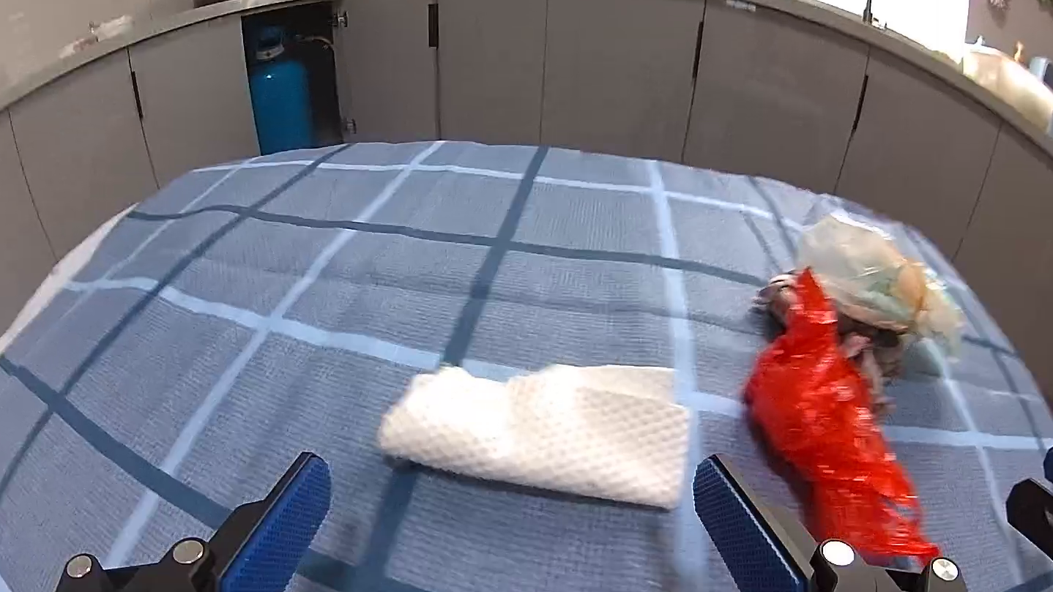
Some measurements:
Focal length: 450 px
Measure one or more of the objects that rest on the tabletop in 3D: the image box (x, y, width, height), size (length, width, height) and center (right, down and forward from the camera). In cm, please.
white cloth: [379, 365, 311, 144]; [10.7, 4.4, 2.2]; [0.5, 4.8, 15.7] cm

